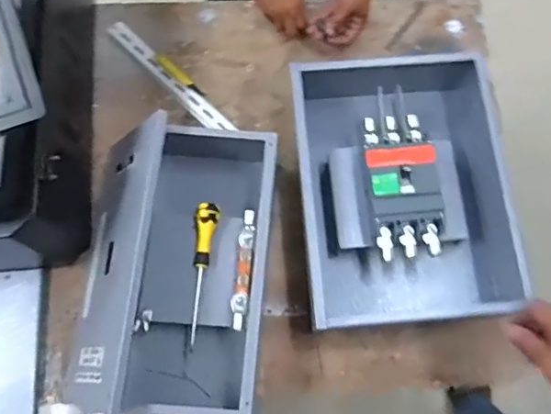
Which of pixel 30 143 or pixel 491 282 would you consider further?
pixel 491 282

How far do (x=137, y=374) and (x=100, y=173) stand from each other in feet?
1.096

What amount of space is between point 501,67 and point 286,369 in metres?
1.778

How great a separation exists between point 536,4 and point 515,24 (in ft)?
0.338

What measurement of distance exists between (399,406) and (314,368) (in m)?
0.595

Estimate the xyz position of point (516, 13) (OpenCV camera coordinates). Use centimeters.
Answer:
(92.5, -74.3, 199.2)

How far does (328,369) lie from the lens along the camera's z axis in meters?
0.814

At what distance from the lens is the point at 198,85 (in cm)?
95.6

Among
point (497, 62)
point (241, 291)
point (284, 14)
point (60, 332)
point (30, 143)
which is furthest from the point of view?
point (497, 62)

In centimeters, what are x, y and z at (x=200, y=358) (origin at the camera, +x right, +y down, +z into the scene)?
(-11.3, 22.9, 80.6)

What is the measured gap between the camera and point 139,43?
966 millimetres

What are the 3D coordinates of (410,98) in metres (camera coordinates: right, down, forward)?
(0.235, -0.188, 0.909)

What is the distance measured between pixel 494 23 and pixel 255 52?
1475 mm

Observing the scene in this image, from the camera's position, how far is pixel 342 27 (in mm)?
903

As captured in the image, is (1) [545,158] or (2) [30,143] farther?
(1) [545,158]

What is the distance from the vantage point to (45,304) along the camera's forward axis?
834mm

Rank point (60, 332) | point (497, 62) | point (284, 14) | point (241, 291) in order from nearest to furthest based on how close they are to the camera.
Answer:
point (241, 291) < point (60, 332) < point (284, 14) < point (497, 62)

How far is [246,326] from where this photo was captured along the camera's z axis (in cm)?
73.1

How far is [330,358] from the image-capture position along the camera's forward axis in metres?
0.821

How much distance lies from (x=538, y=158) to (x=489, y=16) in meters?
0.614

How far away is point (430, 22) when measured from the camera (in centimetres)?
97.5

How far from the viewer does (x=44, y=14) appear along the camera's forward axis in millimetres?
761
